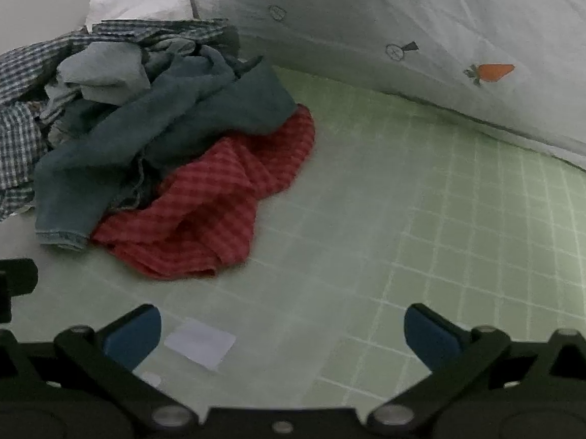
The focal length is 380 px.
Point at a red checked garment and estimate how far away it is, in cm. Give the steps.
Position in the image: (200, 224)
Edge pixels: (191, 162), (250, 247)
Size in pixels = sqrt((250 - 191)**2 + (247 - 162)**2) = 103 px
True size ~ 11.2 cm
Distance = focal length * true size / size in pixels = 380 * 11.2 / 103 = 41.3 cm
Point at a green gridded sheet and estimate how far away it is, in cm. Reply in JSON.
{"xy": [392, 217], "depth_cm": 41.5}
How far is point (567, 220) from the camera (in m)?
0.401
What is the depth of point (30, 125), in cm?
38.7
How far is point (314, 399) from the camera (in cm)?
27.0
